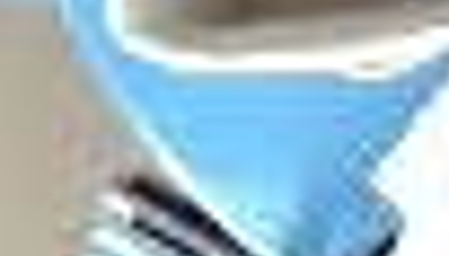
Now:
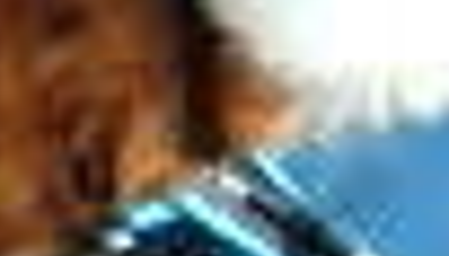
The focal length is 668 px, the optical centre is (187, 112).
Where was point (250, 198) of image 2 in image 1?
out of view
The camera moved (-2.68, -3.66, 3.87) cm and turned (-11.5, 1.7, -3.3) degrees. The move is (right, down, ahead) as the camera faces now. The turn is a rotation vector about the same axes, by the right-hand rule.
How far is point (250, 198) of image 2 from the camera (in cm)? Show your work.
Same point in image 1: out of view, so can't triangulate
Depth ≈ 53.4 cm
